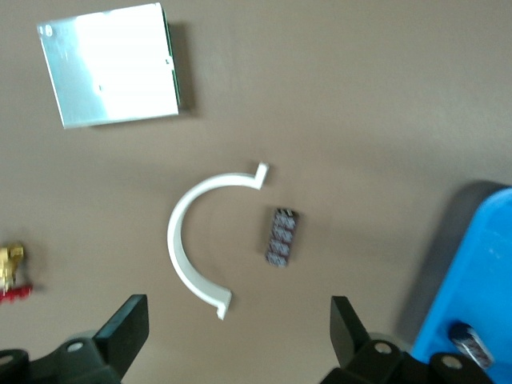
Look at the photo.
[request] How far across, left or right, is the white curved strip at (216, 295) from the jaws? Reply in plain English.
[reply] To line the gripper up with the white curved strip at (216, 295), it needs to move 1.7 inches left.
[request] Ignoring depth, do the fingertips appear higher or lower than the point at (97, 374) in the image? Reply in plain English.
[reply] The fingertips are higher in the image.
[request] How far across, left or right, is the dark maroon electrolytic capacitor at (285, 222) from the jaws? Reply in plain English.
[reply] To line the gripper up with the dark maroon electrolytic capacitor at (285, 222), it needs to move 1.5 inches right.
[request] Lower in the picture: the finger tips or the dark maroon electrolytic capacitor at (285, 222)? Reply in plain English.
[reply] The finger tips are lower in the picture.
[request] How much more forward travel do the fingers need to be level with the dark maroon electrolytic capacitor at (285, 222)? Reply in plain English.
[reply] Looking down the gripper's axis, the fingertips are behind the dark maroon electrolytic capacitor at (285, 222) by 6.9 inches.
